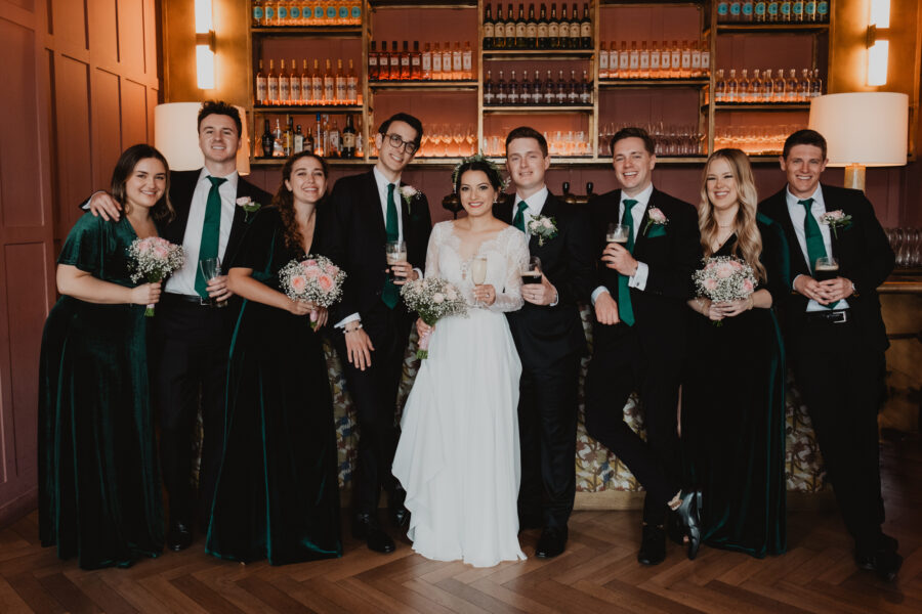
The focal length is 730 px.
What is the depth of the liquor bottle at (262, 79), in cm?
584.8
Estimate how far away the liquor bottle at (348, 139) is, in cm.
581.6
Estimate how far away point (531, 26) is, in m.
5.77
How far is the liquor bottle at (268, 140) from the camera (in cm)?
583.2
